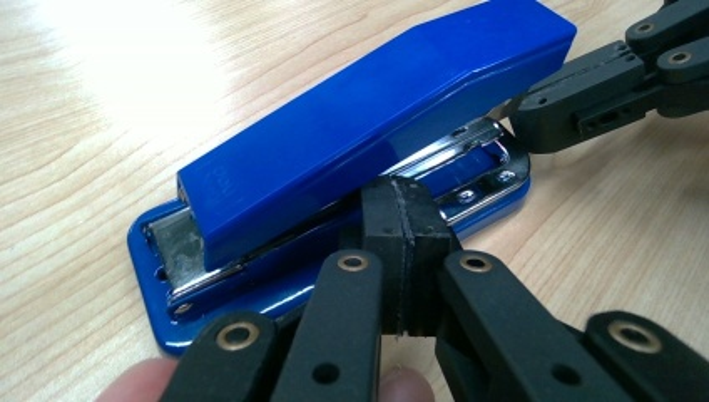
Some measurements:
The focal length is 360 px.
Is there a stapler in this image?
yes
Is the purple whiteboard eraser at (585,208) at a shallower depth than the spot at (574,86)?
I can't find the purple whiteboard eraser in this picture.
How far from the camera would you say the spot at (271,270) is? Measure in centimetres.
9.5 cm
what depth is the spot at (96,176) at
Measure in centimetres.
12.9 cm
